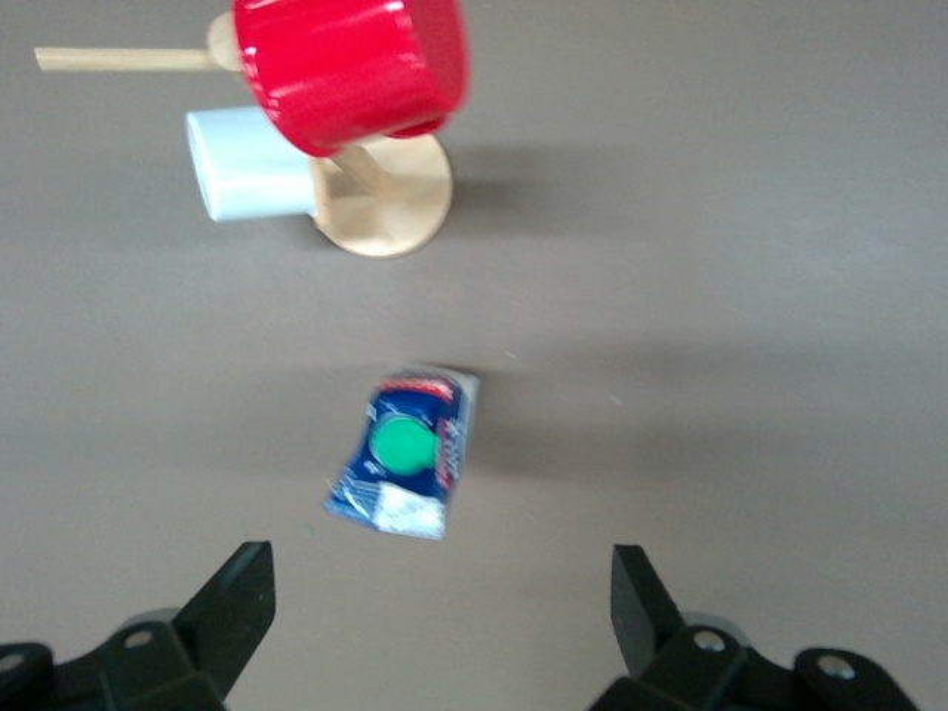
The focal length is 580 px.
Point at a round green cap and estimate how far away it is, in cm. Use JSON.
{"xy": [403, 443], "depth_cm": 32.5}
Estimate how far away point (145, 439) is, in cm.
53.4
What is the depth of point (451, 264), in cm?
51.0
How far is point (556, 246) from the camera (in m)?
0.51
